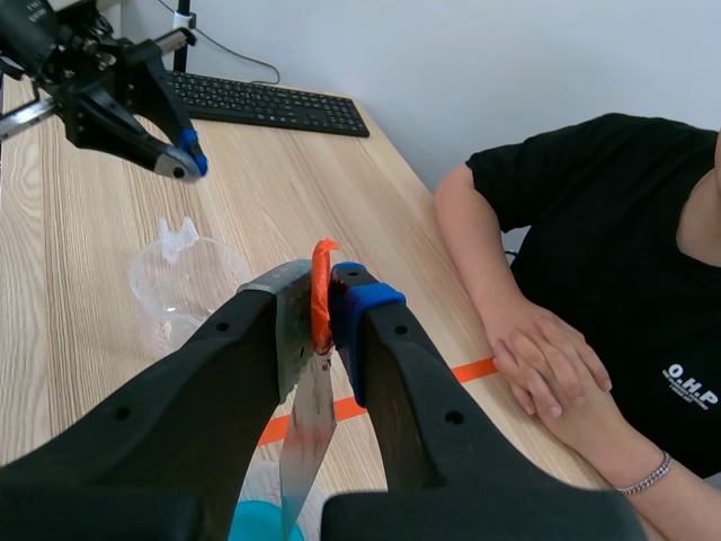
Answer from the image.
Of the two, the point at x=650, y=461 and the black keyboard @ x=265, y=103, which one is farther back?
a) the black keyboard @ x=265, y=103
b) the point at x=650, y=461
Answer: a
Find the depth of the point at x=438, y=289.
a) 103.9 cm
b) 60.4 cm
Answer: b
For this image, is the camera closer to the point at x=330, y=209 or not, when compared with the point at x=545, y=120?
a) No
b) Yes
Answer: b
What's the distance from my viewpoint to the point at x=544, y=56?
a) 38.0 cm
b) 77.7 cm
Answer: b
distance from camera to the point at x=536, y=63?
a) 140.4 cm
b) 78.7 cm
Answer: b
